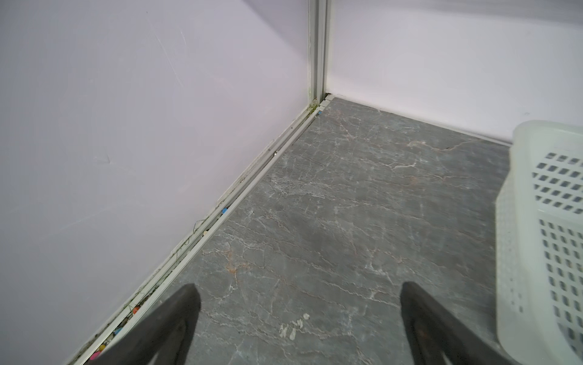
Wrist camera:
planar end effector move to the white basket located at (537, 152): 29.7 centimeters to the right, then 0.4 centimeters up.
